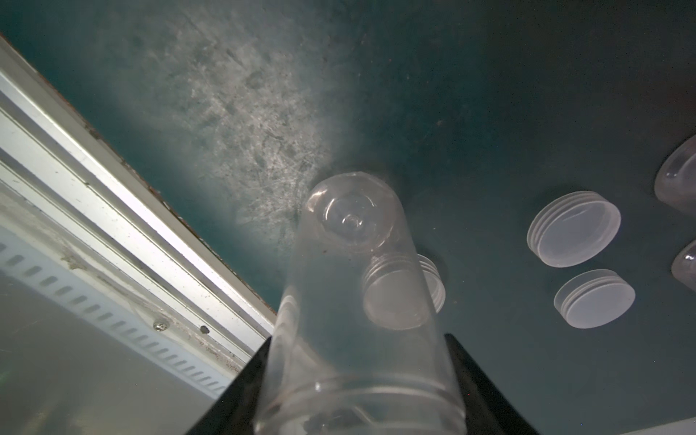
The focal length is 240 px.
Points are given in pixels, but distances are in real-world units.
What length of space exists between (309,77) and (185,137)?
7.9cm

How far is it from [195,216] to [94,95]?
0.247 feet

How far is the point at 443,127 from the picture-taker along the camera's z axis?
143 mm

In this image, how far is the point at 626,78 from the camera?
13.5 centimetres

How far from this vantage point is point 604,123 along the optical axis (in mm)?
147

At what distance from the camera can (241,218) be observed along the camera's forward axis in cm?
16.7

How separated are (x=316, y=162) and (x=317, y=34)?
0.202 feet

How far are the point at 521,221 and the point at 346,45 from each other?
161 millimetres

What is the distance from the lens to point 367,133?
5.62 inches

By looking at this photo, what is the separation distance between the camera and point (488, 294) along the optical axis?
0.707 feet

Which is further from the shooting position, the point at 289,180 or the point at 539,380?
the point at 539,380

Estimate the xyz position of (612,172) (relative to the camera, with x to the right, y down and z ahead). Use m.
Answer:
(0.171, -0.024, 0.163)

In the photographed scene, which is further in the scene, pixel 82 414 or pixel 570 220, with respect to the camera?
pixel 82 414

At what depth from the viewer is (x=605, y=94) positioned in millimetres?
138

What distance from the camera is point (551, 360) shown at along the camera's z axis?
0.273m

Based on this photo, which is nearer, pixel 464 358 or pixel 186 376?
pixel 464 358

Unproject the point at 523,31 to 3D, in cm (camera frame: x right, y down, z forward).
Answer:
(8.3, -8.4, 12.2)

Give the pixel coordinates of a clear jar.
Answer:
(354,285)
